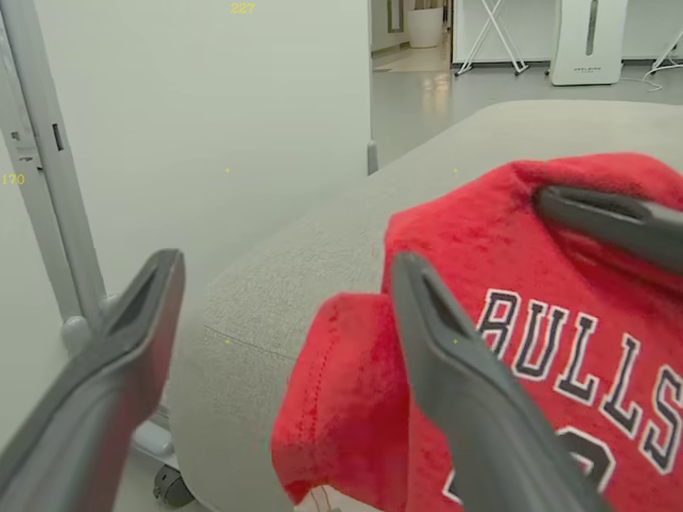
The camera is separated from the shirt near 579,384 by 14.6 cm.
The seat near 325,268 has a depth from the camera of 53.1 cm.
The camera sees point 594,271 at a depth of 16.0 cm.
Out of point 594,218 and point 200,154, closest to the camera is point 594,218.
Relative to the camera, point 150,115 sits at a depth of 75.3 cm.
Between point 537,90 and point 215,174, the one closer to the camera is point 215,174.
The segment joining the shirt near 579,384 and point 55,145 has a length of 66.5 cm.
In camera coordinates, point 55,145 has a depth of 62.4 cm.
